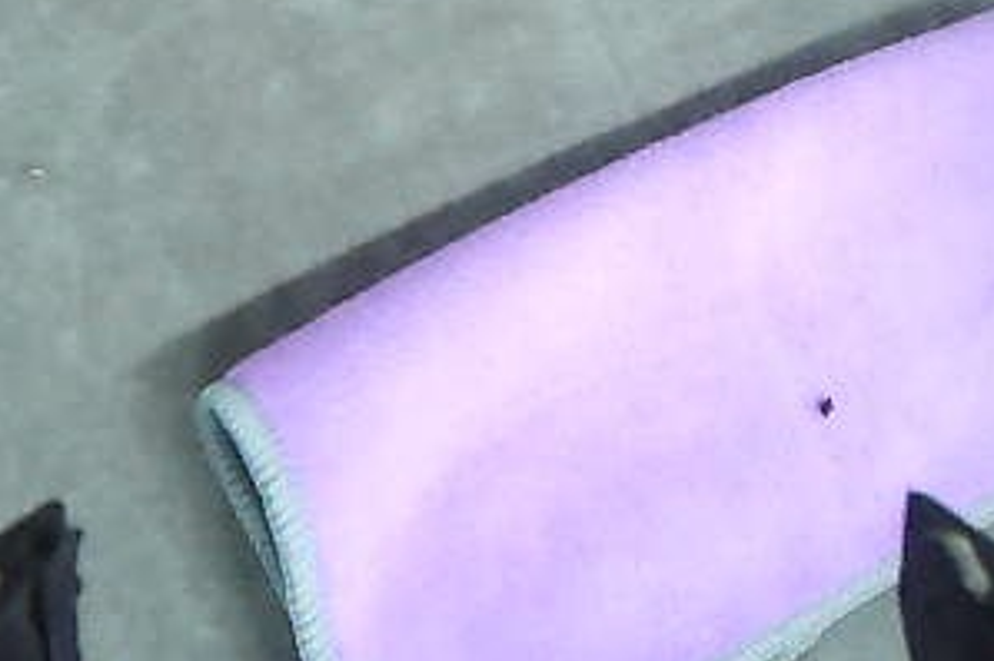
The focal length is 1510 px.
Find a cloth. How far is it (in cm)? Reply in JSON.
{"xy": [563, 486], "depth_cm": 30.4}
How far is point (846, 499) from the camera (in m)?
0.34
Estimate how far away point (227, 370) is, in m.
0.29
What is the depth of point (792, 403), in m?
0.34
